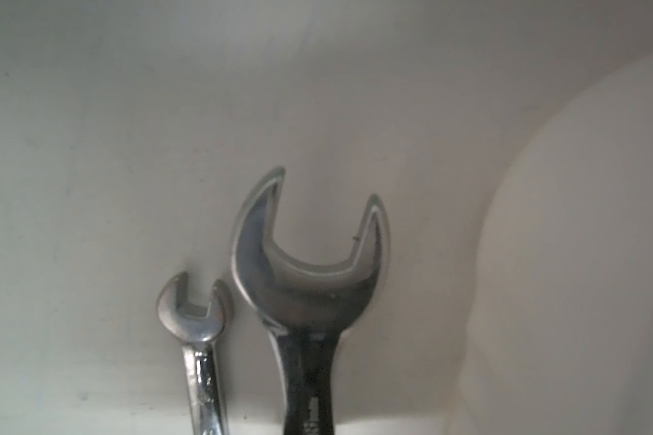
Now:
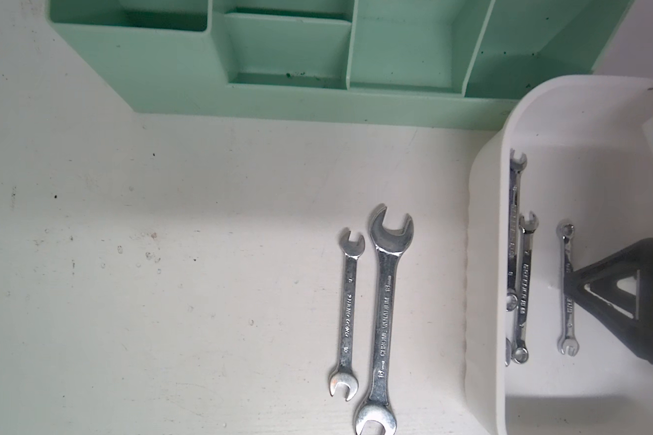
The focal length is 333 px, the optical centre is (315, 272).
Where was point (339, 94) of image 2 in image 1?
out of view
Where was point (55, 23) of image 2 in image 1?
out of view
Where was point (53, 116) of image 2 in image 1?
out of view
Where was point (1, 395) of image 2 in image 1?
out of view
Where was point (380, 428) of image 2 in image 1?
out of view
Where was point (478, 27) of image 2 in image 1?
out of view
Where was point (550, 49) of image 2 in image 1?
out of view
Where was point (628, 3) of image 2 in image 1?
out of view
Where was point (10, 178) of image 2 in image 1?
out of view
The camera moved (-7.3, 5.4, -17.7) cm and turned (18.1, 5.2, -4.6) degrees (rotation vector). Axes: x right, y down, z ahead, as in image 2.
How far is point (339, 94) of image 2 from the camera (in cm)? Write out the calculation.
Match in image 1: out of view, so can't triangulate
Depth ≈ 22.1 cm
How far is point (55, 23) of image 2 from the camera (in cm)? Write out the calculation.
Match in image 1: out of view, so can't triangulate
Depth ≈ 17.3 cm
